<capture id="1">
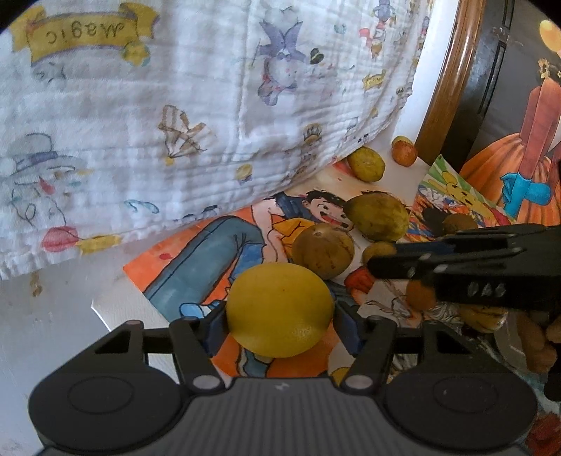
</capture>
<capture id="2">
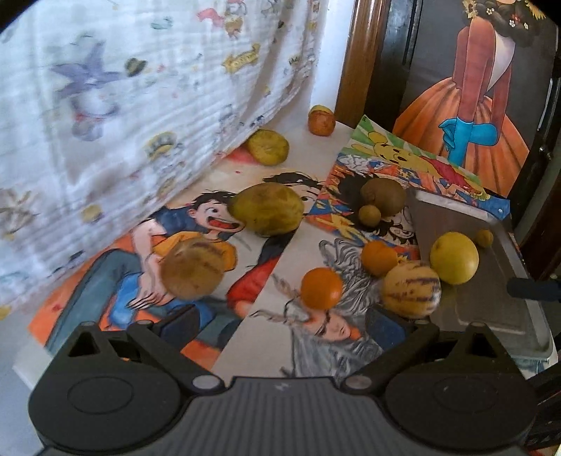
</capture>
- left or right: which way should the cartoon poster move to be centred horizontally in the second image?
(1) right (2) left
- (2)
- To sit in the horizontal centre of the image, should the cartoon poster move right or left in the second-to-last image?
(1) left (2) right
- (2)
